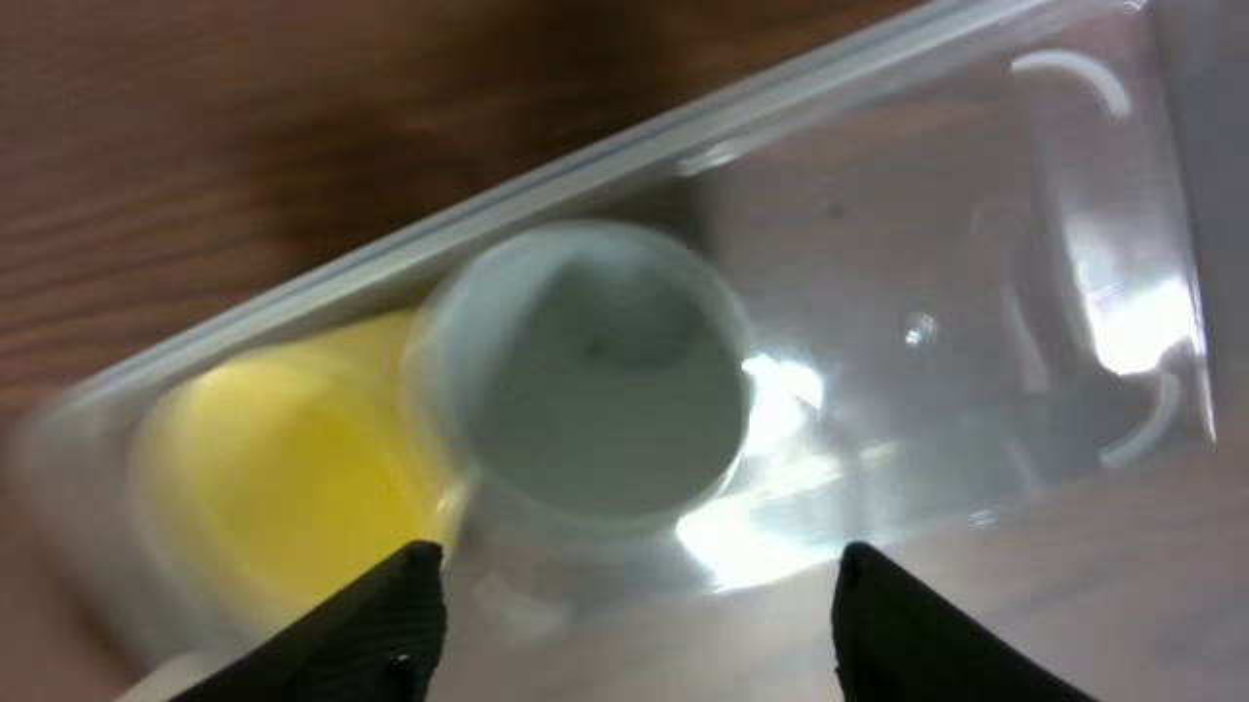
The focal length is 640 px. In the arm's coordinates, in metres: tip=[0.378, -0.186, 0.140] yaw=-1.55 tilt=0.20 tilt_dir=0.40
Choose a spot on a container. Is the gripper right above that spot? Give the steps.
Container: at (947, 192)
Spot straight below the gripper: (657, 341)
Gap right in the picture ≈ 0.096 m
Gap up in the picture ≈ 0.054 m
Picture right, in the arm's axes = (cos(yaw), sin(yaw)) = (cos(-1.55), sin(-1.55)) = (0.021, -1.000)
Picture up, in the arm's axes = (-sin(yaw), cos(yaw)) = (1.000, 0.021)
Move = gap right · picture right + gap up · picture up = 0.096 · (0.021, -1.000) + 0.054 · (1.000, 0.021) = (0.056, -0.095) m
Target = tip + move = (0.378, -0.186) + (0.056, -0.095) = (0.434, -0.281) m
Length of the move = √(0.056² + (-0.095)²) = 0.110 m
Lined up (within 0.02 m)? 0.110 ≥ 0.02, so no
